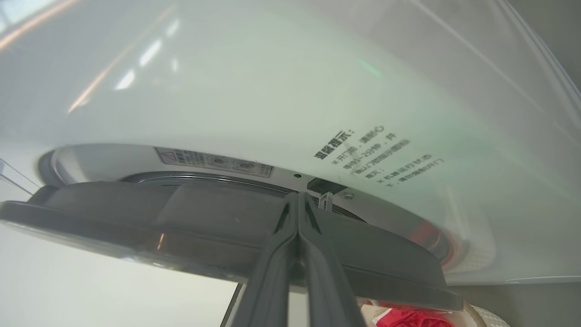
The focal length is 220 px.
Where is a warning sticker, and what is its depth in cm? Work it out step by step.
Location: (176, 157)
Edges: (159, 155), (272, 170)
Span in the image = √((272 - 159)² + (170 - 155)²) = 114 px
Actual span ≈ 7.7 cm
Depth = focal length · actual span / span in the image = 220 · 7.7 / 114 = 14.9 cm
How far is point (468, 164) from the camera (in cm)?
8.8
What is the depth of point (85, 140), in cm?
11.3
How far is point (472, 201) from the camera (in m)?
0.110
